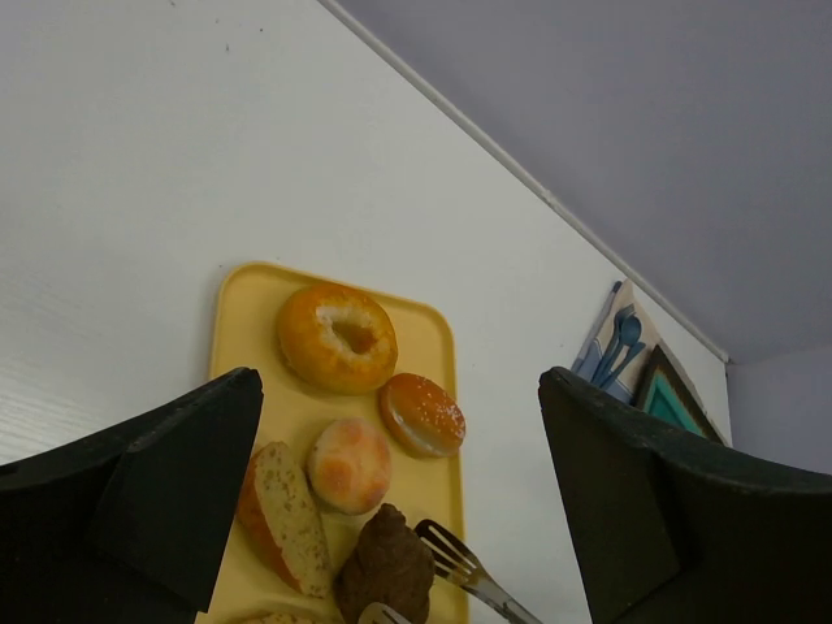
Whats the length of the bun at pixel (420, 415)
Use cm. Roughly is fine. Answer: About 8 cm.
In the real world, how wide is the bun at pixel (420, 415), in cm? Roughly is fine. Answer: 6 cm or so.
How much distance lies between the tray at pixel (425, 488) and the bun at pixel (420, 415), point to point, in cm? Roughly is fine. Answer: Approximately 7 cm.
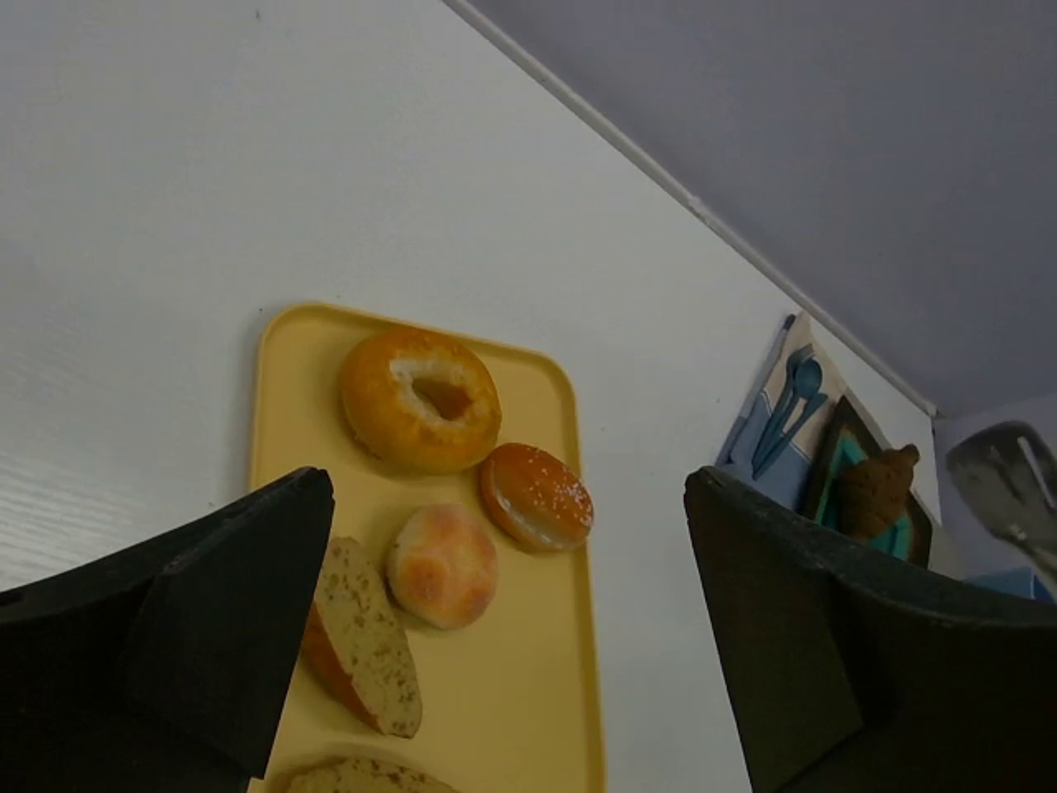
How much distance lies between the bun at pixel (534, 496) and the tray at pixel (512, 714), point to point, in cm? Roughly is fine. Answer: Approximately 13 cm.
